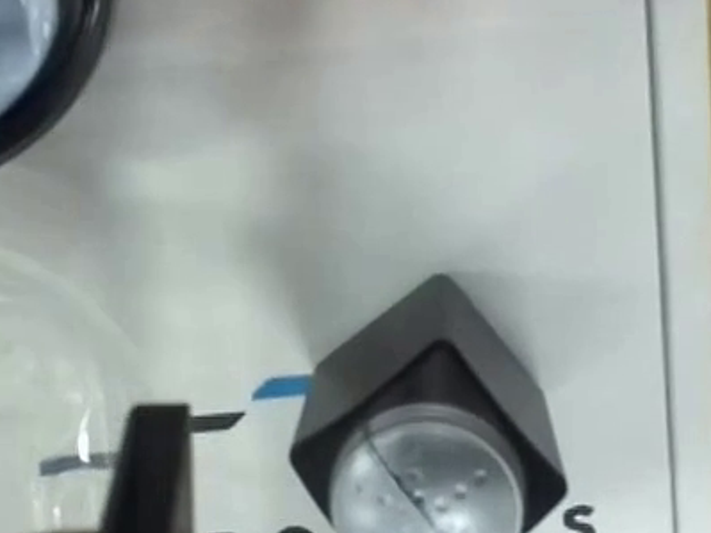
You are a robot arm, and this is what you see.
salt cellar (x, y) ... 428,448
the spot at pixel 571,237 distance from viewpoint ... 26.1 centimeters
